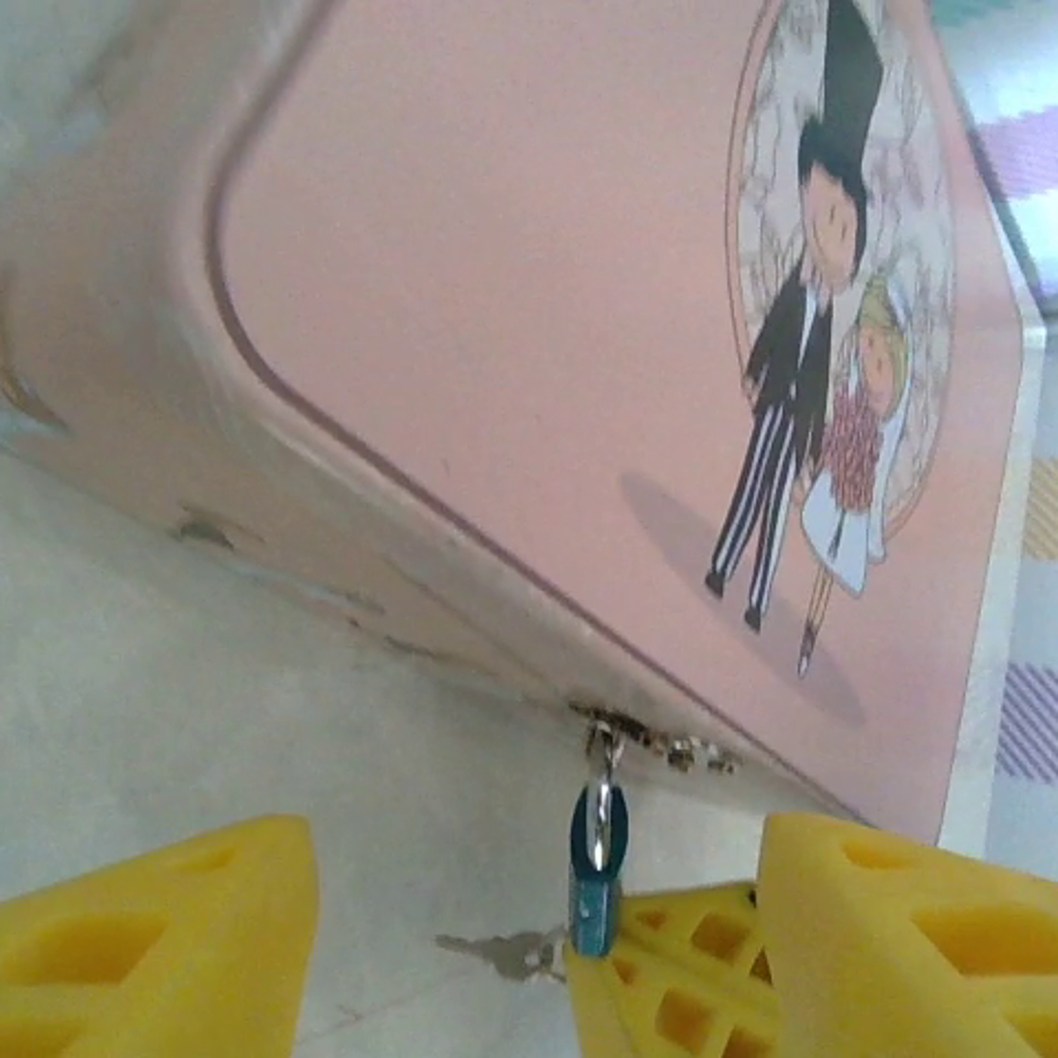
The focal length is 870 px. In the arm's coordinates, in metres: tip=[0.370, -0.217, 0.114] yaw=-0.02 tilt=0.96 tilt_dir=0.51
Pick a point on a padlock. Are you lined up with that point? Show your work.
Padlock: at (594, 878)
Where the gripper would land if lowered straight down: (120, 724)
Offset right in the picture ≈ 0.068 m
Offset up in the picture ≈ -0.036 m
Picture right, in the arm's axes = (cos(yaw), sin(yaw)) = (cos(-0.02), sin(-0.02)) = (1.000, -0.020)
Picture up, in the arm's axes = (-sin(yaw), cos(yaw)) = (0.020, 1.000)
Move = offset right · picture right + offset up · picture up = 0.068 · (1.000, -0.020) + (-0.036) · (0.020, 1.000) = (0.067, -0.037) m
New position = tip + move = (0.370, -0.217) + (0.067, -0.037) = (0.437, -0.254) m
Distance to move = √(0.067² + (-0.037)²) = 0.077 m
Lined up (within 0.02 m)? 0.077 ≥ 0.02, so no
